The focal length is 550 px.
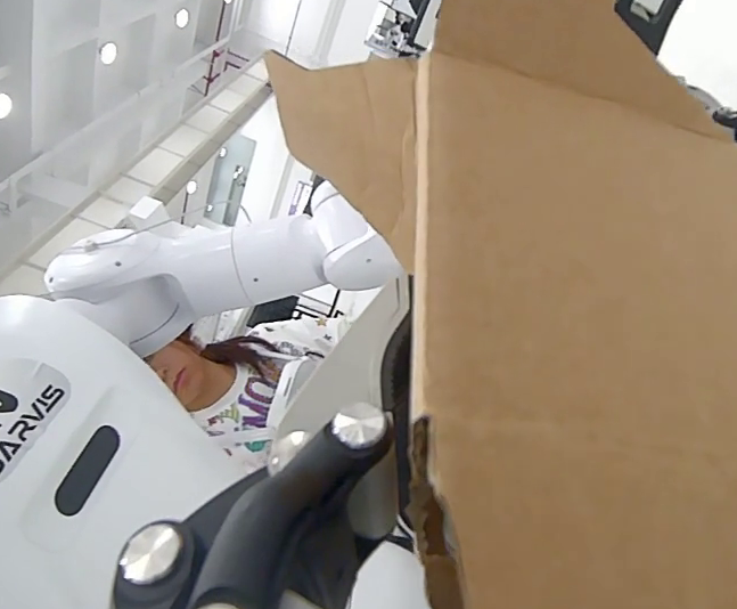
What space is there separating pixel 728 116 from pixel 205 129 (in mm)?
6749

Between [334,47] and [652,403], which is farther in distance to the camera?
[334,47]

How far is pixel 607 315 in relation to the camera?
66 millimetres

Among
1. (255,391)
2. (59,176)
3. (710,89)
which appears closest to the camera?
(710,89)

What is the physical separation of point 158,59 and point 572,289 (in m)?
7.059

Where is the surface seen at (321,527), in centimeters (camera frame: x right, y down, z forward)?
(-0.6, 3.0, 7.8)

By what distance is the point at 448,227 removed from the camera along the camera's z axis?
7.4cm

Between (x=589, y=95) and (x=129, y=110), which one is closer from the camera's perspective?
(x=589, y=95)

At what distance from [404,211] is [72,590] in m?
0.387

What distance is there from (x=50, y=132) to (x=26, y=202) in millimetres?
679

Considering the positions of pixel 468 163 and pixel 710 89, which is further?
pixel 710 89

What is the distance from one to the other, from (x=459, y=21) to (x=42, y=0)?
5732mm

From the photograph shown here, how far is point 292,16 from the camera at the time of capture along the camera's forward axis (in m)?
6.220

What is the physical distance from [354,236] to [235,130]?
20.493 feet

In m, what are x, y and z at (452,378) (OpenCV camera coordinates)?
(0.009, 0.008, 0.061)

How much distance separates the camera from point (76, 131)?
555.7 cm

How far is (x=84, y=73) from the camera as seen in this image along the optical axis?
17.399 ft

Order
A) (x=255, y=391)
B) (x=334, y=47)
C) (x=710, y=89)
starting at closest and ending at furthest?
(x=710, y=89) < (x=255, y=391) < (x=334, y=47)

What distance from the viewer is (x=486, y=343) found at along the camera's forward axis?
0.064m

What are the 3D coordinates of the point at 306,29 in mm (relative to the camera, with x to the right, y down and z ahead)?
(-724, -3206, 6184)

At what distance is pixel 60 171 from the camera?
18.287 ft

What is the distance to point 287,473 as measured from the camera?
81 mm

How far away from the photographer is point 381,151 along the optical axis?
12.6cm
